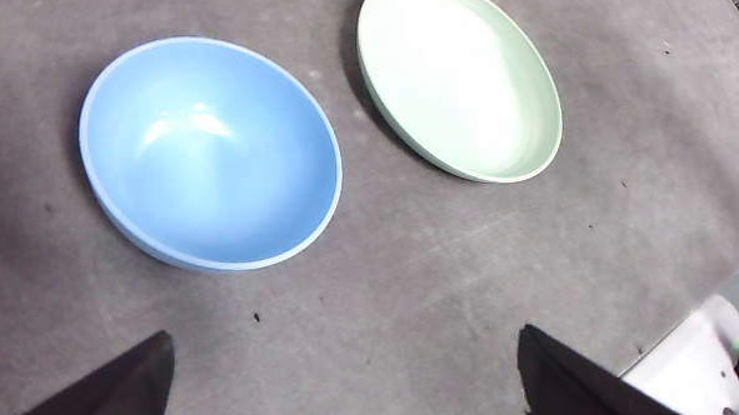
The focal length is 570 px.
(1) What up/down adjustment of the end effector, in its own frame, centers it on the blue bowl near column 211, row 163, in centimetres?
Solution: down by 2.3 centimetres
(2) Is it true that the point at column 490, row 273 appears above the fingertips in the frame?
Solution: yes
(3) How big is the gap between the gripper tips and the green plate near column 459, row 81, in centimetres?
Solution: approx. 40.3 centimetres
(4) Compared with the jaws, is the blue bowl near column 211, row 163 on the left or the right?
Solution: left
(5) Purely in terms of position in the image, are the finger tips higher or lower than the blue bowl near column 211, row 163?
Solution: lower
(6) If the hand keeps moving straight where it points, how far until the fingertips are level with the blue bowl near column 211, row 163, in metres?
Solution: approx. 0.226 metres
